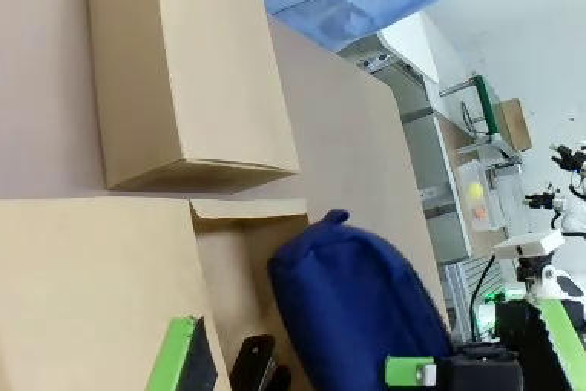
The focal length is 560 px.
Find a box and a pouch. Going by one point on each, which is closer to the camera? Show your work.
Box: at (65, 281), depth ~ 25.8 cm
Pouch: at (356, 333), depth ~ 41.4 cm
Compare the depths: 25.8 < 41.4
Answer: box
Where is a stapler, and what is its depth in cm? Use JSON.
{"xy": [256, 384], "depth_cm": 49.6}
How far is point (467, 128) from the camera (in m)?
2.500
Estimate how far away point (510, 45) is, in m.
3.549
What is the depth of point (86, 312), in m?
0.265
